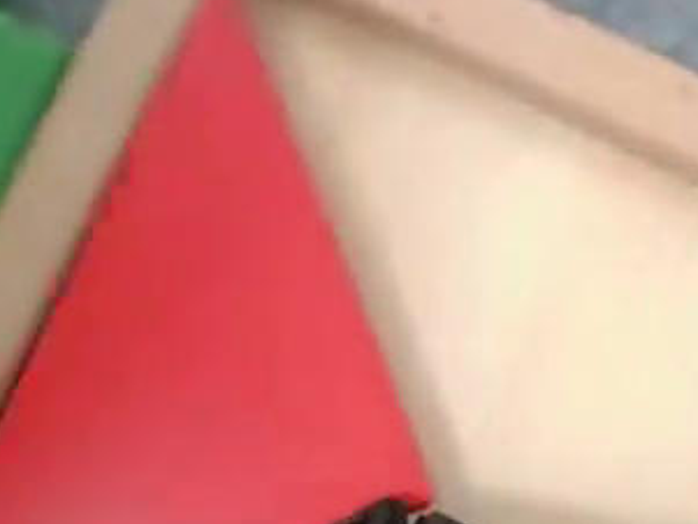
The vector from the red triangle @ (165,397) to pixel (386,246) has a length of 3.2 centimetres.
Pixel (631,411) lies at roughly 12.5 centimetres from the camera.
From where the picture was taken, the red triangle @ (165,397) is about 12.5 centimetres away.
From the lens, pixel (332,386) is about 12.3 centimetres away.
